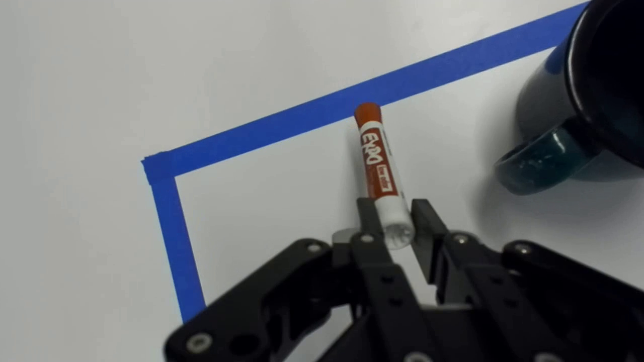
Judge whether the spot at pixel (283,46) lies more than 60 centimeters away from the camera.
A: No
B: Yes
A
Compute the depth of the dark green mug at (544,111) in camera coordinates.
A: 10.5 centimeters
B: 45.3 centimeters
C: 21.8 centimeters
C
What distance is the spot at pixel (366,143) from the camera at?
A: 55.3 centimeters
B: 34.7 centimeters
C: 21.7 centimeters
C
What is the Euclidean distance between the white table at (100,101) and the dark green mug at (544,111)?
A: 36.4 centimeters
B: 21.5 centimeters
A
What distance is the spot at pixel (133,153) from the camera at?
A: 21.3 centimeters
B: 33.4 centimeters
B
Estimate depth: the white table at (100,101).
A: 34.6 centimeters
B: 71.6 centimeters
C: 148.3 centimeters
A
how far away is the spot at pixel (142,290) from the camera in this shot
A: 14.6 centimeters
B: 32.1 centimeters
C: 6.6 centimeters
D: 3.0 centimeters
B
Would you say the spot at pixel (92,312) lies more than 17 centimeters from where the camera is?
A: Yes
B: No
A
